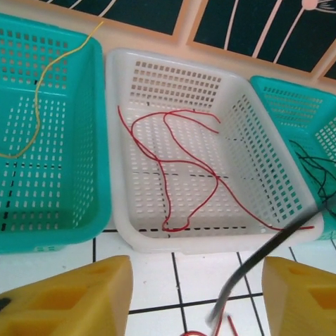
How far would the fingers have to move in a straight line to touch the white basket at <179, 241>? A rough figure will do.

My estimate: 18 cm.

